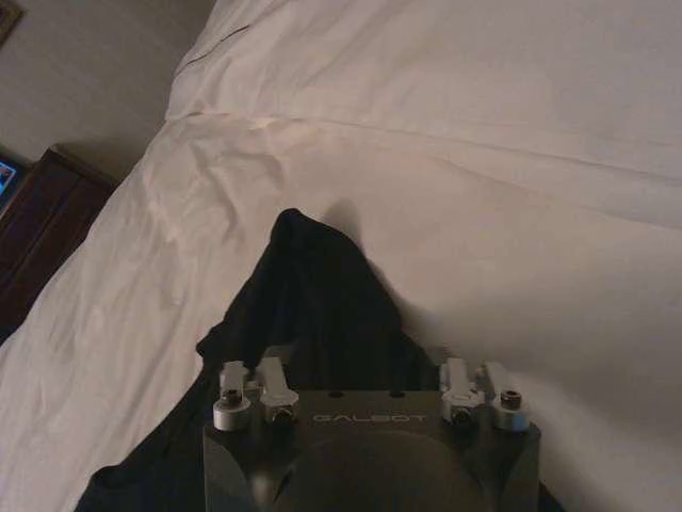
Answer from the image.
Q: Based on this photo, what's the distance between the spot at pixel x=133, y=74 and the bunched black sleeve seen at x=309, y=289? Use a full sentence.
A: The spot at pixel x=133, y=74 and the bunched black sleeve seen at x=309, y=289 sit about 131.1 inches from each other.
Q: Please tell me the depth of the bunched black sleeve seen at x=309, y=289 as seen from the camera. Use a full sentence.
A: The camera's distance to the bunched black sleeve seen at x=309, y=289 comes out to 12.6 inches.
Q: Give me the range from the camera to the spot at pixel x=400, y=369. Use a full sentence.
A: In this image, the depth of the spot at pixel x=400, y=369 is roughly 9.7 inches.
Q: Of the spot at pixel x=187, y=15 and the spot at pixel x=646, y=401, which sits deeper in the scene? Use a full sentence.
A: Between the spot at pixel x=187, y=15 and the spot at pixel x=646, y=401, the object deeper in the scene is the spot at pixel x=187, y=15.
Q: Are the camera and the spot at pixel x=353, y=175 more than 8 inches apart? Return a boolean.
A: True
